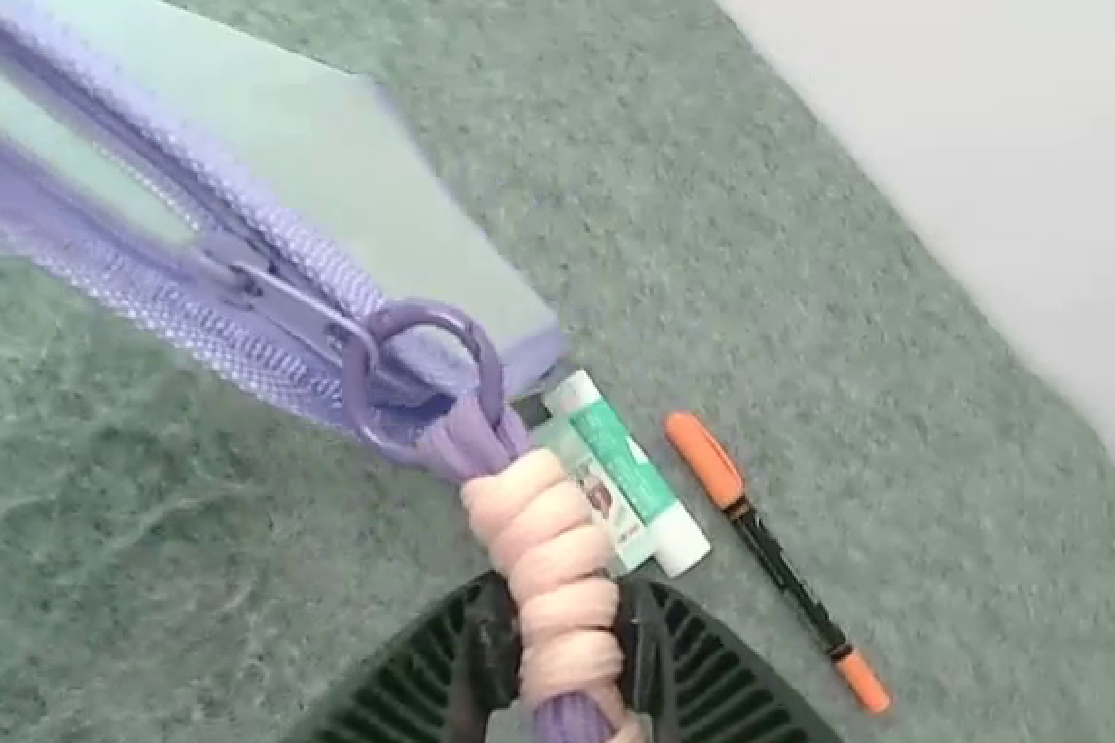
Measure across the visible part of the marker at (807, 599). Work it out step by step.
Physical size: about 14.3 cm
Edge pixels: (674, 414), (885, 708)
Size in pixels = sqrt((885 - 674)^2 + (708 - 414)^2) = 362 px
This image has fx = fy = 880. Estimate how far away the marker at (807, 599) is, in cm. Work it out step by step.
Distance = focal length * physical size / size in pixels = 880 * 14.3 / 362 = 34.8 cm
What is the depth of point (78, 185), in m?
0.137
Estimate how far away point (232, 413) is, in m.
0.276
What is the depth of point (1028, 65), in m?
0.404
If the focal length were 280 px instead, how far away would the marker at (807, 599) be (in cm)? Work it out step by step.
Distance = focal length * physical size / size in pixels = 280 * 14.3 / 362 = 11.1 cm
